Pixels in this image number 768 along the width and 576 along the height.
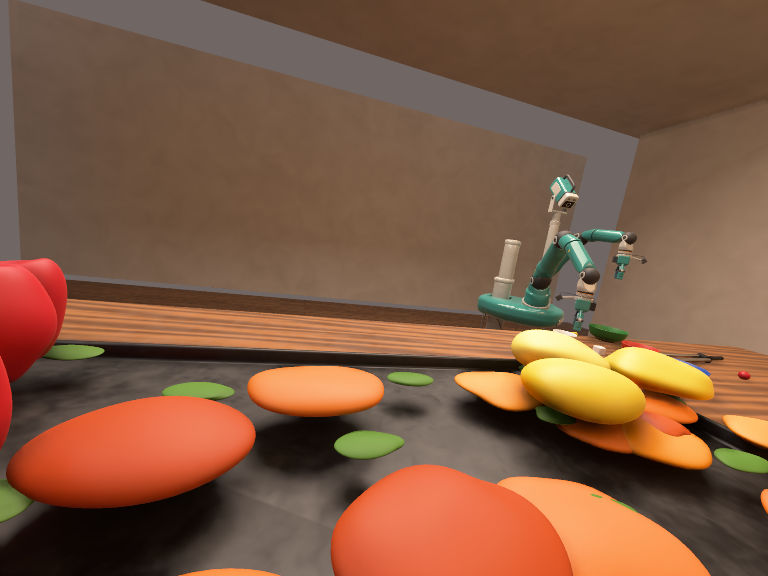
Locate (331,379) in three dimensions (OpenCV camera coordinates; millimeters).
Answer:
(-75, 131, 423)

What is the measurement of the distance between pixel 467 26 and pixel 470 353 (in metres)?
3.338

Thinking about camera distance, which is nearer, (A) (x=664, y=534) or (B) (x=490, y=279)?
(A) (x=664, y=534)

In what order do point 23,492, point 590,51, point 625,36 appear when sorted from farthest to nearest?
point 590,51
point 625,36
point 23,492

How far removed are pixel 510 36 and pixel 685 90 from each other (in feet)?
7.132

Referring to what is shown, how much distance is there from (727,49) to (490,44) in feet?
6.716

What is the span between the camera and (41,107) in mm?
3661

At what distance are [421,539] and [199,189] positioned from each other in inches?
199.97

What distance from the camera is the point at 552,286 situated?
6041mm

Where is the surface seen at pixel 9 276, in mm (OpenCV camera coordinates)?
(-434, -13, 342)

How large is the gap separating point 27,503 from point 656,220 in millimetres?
5744

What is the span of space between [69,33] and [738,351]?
6954mm

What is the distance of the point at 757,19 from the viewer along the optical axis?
2.307 m

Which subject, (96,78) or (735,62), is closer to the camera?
(735,62)

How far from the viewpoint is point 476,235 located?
5.415m

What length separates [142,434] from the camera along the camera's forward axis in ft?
0.897

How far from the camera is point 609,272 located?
184.31 inches

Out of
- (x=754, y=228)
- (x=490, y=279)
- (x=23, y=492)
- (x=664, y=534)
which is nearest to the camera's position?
(x=23, y=492)

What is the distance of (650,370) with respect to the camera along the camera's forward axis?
60.2cm

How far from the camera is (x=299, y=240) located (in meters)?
4.687

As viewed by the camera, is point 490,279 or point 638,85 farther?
point 490,279

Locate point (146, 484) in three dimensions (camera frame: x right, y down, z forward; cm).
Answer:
(-19.6, 16.2, 24.4)

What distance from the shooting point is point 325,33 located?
3203 mm
